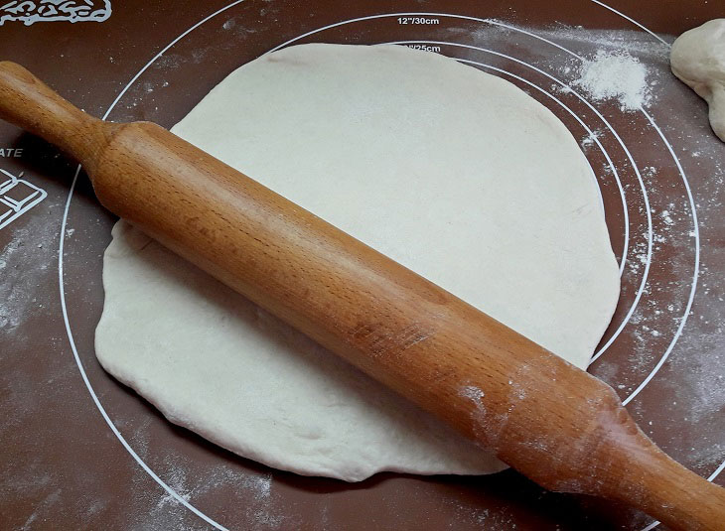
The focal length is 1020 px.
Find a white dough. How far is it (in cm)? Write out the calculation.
Position in the image: (402, 203)
Opposite edges: (140, 390), (565, 128)
Apparent span = √((565 − 140)² + (390 − 128)²) = 499 px
Actual span ≈ 26.5 cm
Distance from the camera = focal length × actual span ÷ apparent span = 1020 × 26.5 ÷ 499 = 54.2 cm
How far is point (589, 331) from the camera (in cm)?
51.7
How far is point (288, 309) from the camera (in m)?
0.48
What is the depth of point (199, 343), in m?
0.52
